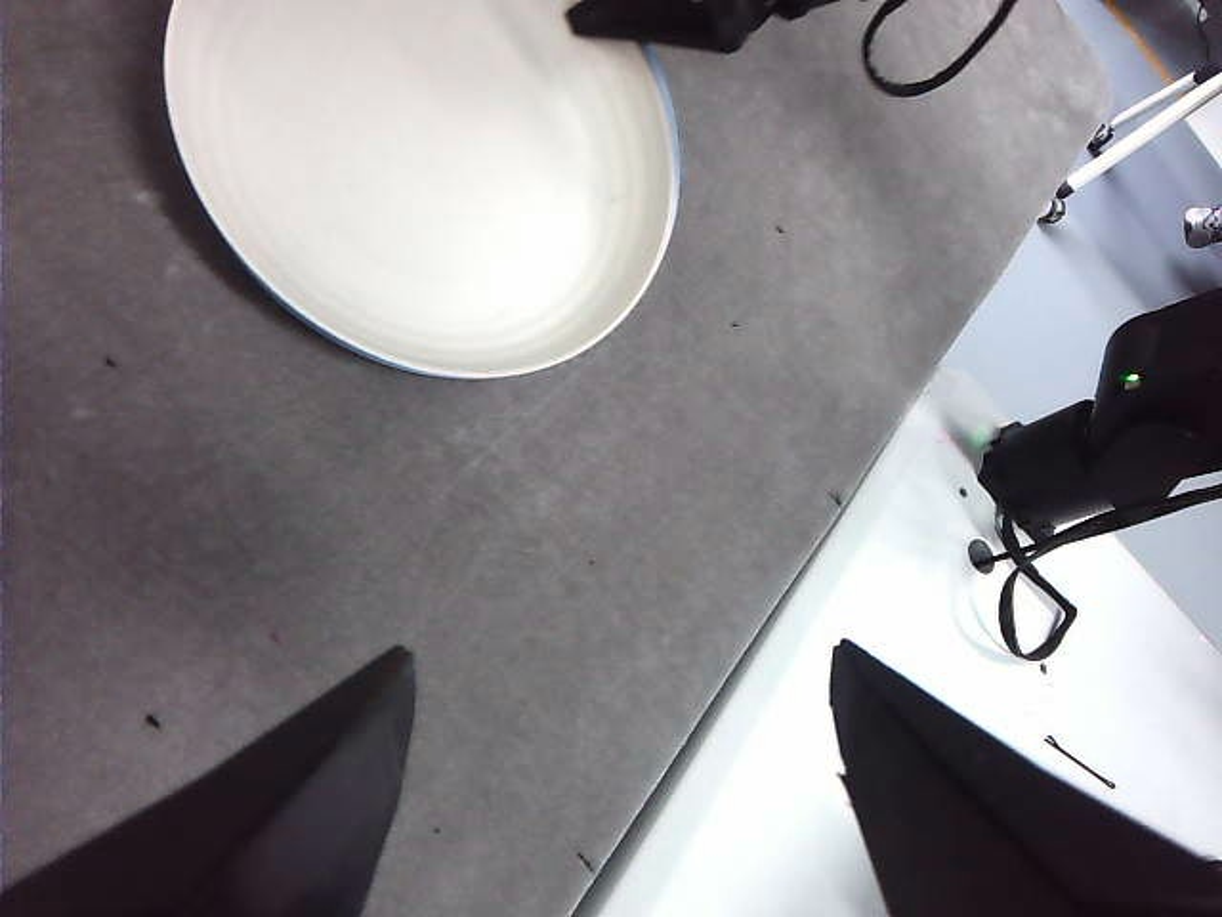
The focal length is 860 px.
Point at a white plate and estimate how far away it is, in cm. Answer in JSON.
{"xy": [443, 176], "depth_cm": 38.8}
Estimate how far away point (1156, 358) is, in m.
0.416
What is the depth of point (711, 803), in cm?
35.9
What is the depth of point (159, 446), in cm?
29.8
